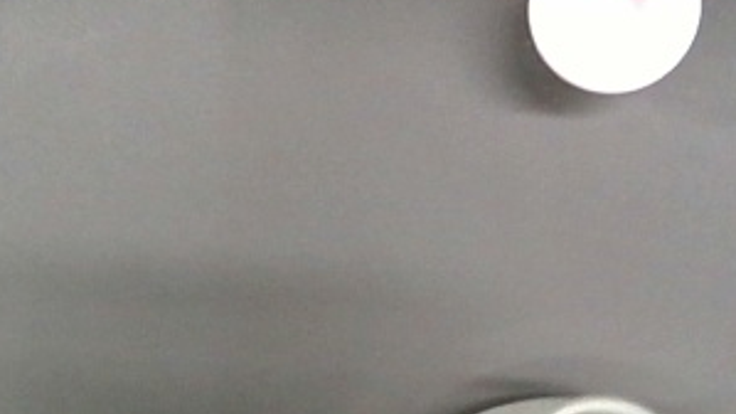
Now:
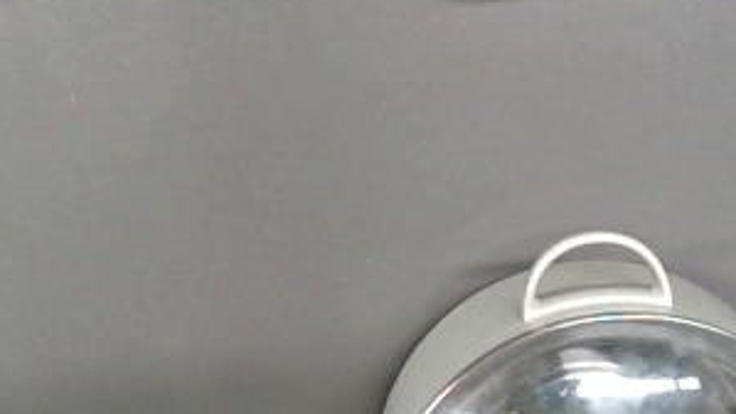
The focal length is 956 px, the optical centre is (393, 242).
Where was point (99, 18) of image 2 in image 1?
[147, 63]
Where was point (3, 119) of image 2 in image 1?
[35, 147]
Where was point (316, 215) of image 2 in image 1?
[332, 298]
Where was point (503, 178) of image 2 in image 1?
[530, 296]
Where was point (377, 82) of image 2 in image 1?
[418, 176]
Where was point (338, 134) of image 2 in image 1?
[369, 221]
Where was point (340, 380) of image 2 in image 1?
out of view
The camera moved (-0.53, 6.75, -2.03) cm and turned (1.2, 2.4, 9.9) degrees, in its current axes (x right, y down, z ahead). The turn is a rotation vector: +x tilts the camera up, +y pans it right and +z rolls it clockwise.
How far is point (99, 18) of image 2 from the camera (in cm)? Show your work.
Same point in image 1: (147, 63)
Lens distortion: small
Corrected for the turn = (147, 63) rotated by (-1.2, -2.4, -9.9) degrees = (79, 130)
Disparity in y = 130 - 18 = 112 px
Pixels from centre = 130 - 242 = -112 px
Depth = (focal length × move down - pixels from centre × move ahead) / disparity = (956 × 6.75 - (-112) × (-2.03)) / 112 = (6453 - 227.36) / 112 = 6225.64 / 112 = 55.6 cm
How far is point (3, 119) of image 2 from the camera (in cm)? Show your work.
Same point in image 1: (35, 147)
Lens distortion: small
Corrected for the turn = (35, 147) rotated by (-1.2, -2.4, -9.9) degrees = (-20, 233)
Disparity in y = 233 - 119 = 114 px
Pixels from centre = 233 - 242 = -9 px
Depth = (focal length × move down - pixels from centre × move ahead) / disparity = (956 × 6.75 - (-9) × (-2.03)) / 114 = (6453 - 18.27) / 114 = 6434.73 / 114 = 56.4 cm
